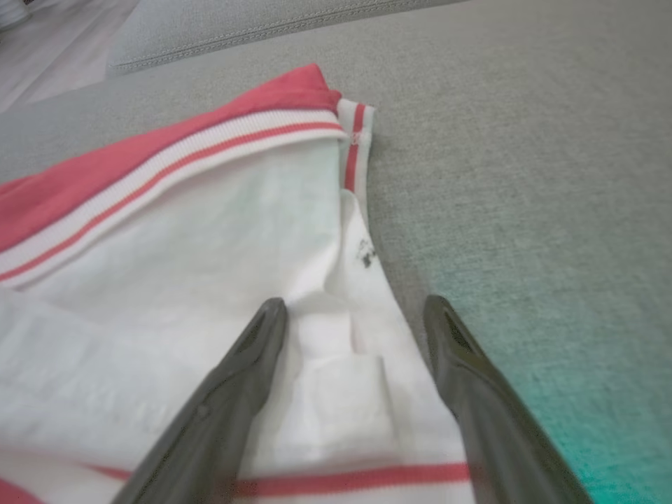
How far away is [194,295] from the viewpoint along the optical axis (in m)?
0.10

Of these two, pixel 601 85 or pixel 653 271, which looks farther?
pixel 601 85

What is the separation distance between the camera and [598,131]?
0.13m

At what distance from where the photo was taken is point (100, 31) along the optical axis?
5.889 feet

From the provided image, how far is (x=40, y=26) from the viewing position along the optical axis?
7.207 ft

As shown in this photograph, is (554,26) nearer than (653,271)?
No

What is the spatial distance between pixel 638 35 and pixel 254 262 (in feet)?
0.72

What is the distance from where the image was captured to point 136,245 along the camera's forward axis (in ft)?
0.34

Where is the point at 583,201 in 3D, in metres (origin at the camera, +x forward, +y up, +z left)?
(0.108, 0.016, -0.079)

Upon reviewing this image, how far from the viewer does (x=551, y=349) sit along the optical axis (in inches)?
3.27

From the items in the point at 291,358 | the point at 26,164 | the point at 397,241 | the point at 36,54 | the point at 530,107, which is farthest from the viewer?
the point at 36,54

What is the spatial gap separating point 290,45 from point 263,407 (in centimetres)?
22.3

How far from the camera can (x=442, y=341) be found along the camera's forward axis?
0.267 ft

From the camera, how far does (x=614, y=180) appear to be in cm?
11.2

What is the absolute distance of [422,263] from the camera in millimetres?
104

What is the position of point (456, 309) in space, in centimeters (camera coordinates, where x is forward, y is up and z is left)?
(9.3, -1.6, -3.3)

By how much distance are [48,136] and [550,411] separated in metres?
0.27

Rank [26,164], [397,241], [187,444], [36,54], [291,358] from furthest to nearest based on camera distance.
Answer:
1. [36,54]
2. [26,164]
3. [397,241]
4. [291,358]
5. [187,444]

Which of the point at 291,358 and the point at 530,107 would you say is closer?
the point at 291,358

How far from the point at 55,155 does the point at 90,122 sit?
0.03 meters

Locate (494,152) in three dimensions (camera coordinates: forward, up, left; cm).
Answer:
(12.9, 3.7, -5.9)

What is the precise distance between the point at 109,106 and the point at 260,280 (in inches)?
7.10

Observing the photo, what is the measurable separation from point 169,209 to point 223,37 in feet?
1.29
